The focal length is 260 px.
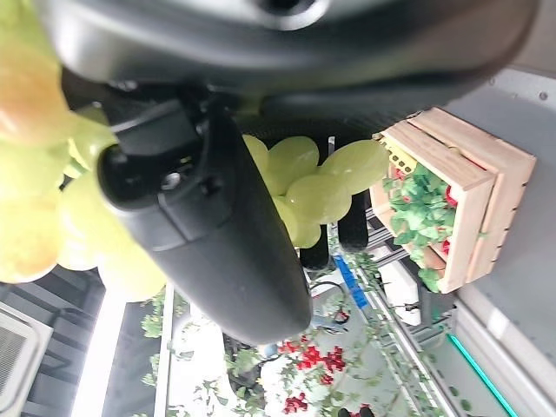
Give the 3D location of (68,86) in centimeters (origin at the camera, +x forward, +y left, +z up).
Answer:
(5.4, 4.2, 2.7)

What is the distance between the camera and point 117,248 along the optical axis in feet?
0.252

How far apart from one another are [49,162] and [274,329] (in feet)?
0.262

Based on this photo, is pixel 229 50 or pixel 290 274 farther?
pixel 290 274

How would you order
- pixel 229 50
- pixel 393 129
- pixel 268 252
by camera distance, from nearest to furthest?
pixel 229 50
pixel 268 252
pixel 393 129

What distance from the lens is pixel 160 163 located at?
0.186 ft

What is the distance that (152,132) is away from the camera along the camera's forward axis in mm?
54

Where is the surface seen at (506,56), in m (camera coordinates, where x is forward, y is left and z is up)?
(0.052, -0.048, 0.033)

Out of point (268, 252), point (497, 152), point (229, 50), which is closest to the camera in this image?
point (229, 50)

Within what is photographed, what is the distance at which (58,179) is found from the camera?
74mm

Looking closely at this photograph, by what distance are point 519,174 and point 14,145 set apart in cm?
63.1

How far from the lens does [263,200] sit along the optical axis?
67 millimetres

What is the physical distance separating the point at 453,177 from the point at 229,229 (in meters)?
0.533

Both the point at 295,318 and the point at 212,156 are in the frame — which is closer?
the point at 212,156

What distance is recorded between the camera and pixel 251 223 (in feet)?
0.210

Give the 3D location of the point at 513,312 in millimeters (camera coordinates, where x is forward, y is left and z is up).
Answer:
(681, -638, -247)

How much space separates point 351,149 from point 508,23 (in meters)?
0.071

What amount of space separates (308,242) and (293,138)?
0.048 meters

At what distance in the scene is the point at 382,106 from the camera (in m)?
0.061

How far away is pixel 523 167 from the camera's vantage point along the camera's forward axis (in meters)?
0.440

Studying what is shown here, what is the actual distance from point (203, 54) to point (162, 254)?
0.042 metres

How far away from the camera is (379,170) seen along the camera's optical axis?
0.394 feet

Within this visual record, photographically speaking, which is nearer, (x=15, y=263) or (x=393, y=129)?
(x=15, y=263)
